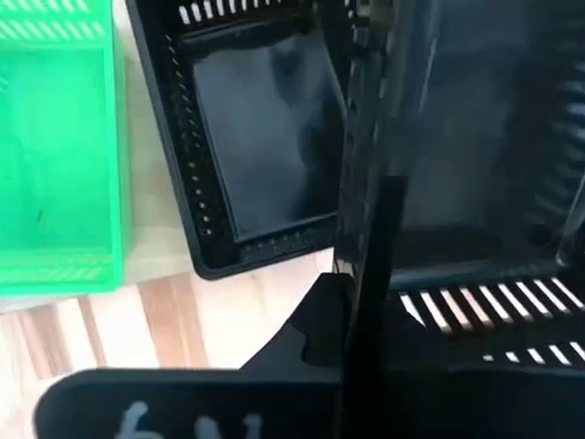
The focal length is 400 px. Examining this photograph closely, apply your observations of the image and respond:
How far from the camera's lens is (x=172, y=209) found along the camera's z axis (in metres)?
0.266

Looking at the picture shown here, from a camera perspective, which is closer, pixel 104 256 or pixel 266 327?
pixel 104 256

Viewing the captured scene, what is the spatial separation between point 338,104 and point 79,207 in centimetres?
18.6

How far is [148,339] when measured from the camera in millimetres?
304

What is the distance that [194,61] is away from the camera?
0.264m

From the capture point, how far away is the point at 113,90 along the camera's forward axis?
199 millimetres

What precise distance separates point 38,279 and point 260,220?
0.131 meters

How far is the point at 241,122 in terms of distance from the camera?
10.58 inches

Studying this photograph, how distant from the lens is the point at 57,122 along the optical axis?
0.258 metres

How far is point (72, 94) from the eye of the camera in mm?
256

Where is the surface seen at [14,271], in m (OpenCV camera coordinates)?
(-0.159, 0.030, 0.224)

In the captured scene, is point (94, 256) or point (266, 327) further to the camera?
point (266, 327)

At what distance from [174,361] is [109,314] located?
6.2 centimetres

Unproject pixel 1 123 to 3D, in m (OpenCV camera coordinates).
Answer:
(-0.184, -0.061, 0.249)

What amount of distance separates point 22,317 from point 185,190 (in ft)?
0.669

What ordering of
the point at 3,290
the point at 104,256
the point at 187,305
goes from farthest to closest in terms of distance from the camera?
the point at 187,305 > the point at 104,256 > the point at 3,290

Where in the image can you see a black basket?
[511, 159]

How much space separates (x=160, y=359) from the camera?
0.305m

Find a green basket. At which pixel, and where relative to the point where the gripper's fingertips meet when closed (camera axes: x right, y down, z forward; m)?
(11, 145), offset (-0.191, -0.067, 0.144)
